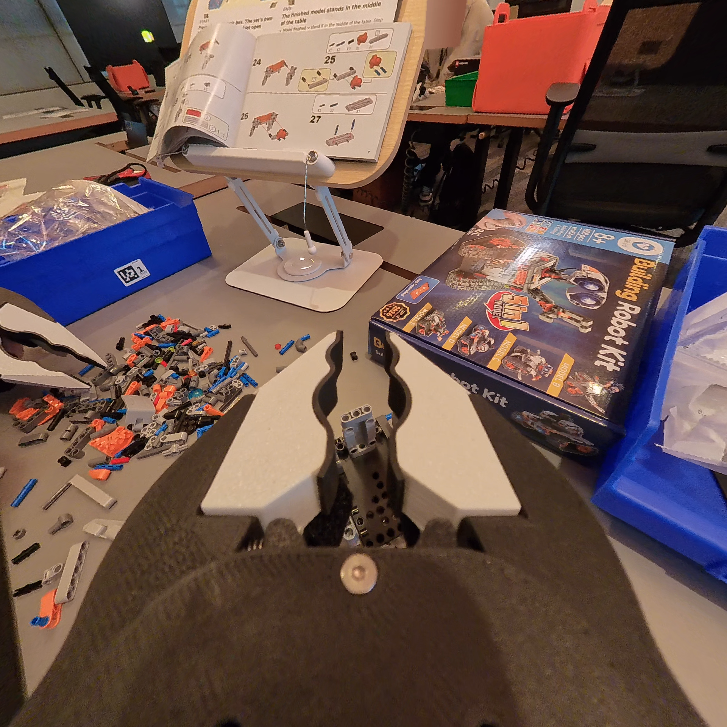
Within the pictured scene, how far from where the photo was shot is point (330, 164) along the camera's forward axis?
0.32 meters

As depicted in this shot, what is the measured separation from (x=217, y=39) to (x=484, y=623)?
521mm

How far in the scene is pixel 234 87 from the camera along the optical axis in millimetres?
345

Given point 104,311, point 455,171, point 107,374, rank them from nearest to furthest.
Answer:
1. point 107,374
2. point 104,311
3. point 455,171

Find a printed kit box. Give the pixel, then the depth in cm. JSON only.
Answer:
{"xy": [531, 314], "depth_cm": 29.3}

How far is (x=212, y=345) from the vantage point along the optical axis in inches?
15.59

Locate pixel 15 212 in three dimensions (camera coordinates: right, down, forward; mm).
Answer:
(-499, -216, 438)

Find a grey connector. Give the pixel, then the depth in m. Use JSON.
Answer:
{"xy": [358, 428], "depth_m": 0.228}

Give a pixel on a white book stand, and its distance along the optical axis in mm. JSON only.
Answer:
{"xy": [306, 275], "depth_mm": 477}

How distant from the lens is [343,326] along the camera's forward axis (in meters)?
0.40

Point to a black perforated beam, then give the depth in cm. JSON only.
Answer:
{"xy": [377, 495], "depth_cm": 22.6}

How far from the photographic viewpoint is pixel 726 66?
27.50 inches

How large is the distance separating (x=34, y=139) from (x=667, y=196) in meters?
2.47

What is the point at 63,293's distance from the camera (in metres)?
0.43

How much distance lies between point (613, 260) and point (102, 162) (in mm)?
1501

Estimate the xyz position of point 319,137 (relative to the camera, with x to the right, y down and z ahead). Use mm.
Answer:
(-46, -236, 317)

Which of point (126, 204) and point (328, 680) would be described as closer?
point (328, 680)

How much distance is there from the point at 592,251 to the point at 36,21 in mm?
7861

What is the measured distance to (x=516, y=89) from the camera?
1240mm

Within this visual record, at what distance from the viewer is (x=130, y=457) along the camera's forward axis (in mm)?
293

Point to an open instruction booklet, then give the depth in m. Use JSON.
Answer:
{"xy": [314, 86], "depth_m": 0.320}

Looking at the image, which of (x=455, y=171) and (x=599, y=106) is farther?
(x=455, y=171)
